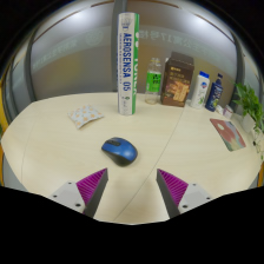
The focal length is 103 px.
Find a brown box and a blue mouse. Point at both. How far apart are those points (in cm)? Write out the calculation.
Brown box: at (178, 80), depth ≈ 36.2 cm
Blue mouse: at (118, 150), depth ≈ 22.6 cm
Offset across the image ≈ 33.9 cm
Depth offset = 36.2 - 22.6 = 13.6 cm
Total distance = sqrt(offset across the image^2 + depth offset^2) = sqrt(33.9^2 + 13.6^2) = 36.5 cm
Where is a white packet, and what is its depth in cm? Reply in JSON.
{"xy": [84, 116], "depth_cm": 33.0}
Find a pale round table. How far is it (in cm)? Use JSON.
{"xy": [47, 136], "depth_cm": 28.8}
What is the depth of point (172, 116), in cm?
39.0
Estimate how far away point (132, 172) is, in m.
0.220
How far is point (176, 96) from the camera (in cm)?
41.2
